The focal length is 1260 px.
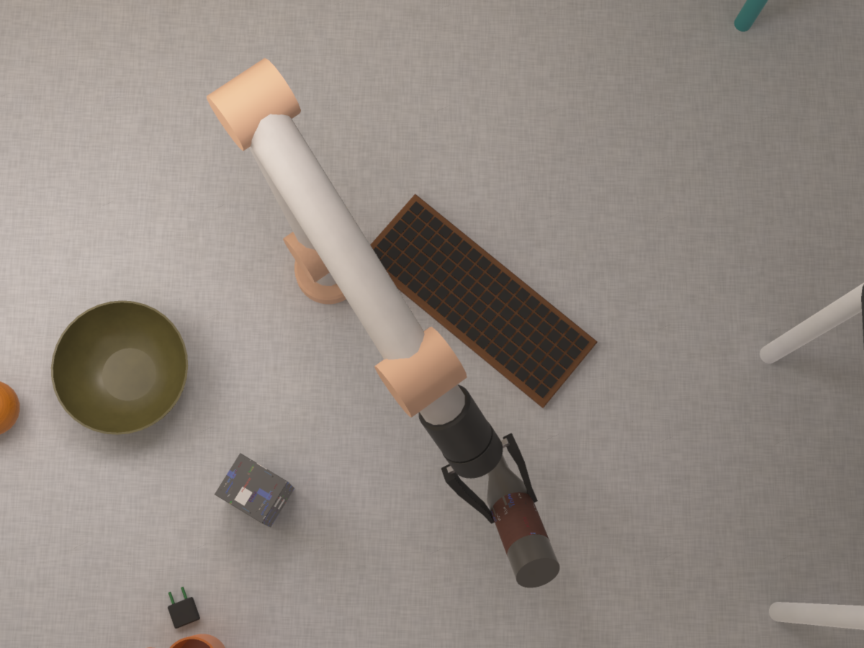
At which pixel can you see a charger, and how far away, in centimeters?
(183,610), 179.4 centimeters

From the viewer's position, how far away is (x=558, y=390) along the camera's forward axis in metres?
1.889

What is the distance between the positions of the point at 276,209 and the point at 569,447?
0.573 metres

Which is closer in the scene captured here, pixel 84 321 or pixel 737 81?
pixel 84 321

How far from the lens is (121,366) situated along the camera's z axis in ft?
6.141

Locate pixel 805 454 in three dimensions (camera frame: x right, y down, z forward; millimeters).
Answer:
(557, 195, 1881)

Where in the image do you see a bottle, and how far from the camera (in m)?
(520,528), 1.665 m

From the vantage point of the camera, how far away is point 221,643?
1791mm

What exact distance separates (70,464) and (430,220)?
64.4 cm

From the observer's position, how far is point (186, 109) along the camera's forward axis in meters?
1.960

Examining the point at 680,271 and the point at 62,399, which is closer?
the point at 62,399

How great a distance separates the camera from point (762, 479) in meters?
1.872

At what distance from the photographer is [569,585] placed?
1.832 meters

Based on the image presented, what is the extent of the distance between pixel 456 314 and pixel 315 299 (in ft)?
0.696

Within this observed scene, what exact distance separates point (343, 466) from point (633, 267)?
1.751 ft

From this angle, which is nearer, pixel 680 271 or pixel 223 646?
pixel 223 646

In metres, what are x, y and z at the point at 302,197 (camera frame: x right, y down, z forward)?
(-0.151, -0.148, 1.477)

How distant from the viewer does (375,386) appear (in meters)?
1.882

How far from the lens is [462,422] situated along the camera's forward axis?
1.547m
